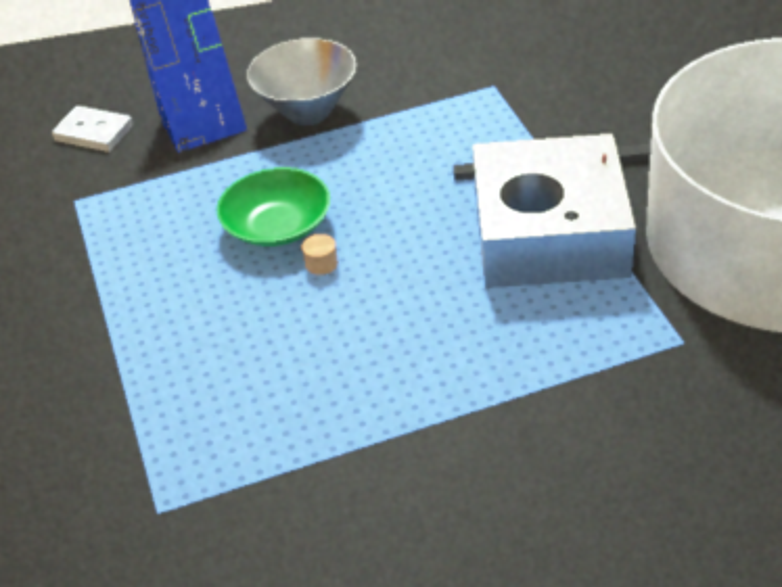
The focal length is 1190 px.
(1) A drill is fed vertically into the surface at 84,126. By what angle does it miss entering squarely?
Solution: 1 deg
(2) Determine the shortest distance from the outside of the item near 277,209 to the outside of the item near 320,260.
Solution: 6 mm
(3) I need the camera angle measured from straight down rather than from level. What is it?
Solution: 47 deg
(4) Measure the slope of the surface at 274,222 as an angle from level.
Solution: 0 deg
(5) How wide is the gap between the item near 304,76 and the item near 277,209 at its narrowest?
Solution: 70 mm
